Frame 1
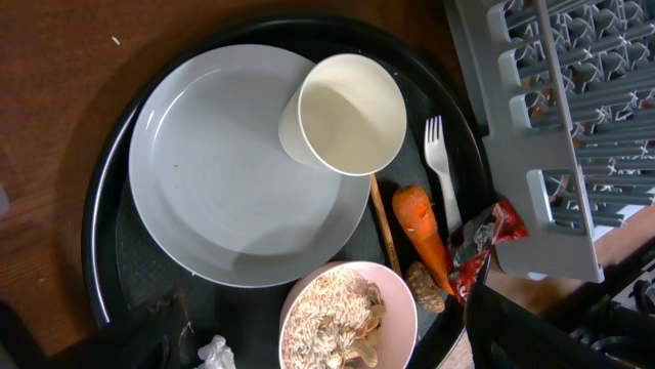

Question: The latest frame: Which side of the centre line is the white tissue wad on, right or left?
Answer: Left

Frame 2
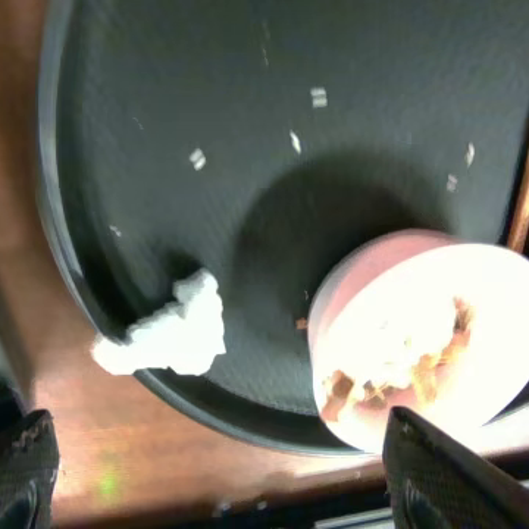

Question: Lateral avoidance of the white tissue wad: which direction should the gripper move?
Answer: Right

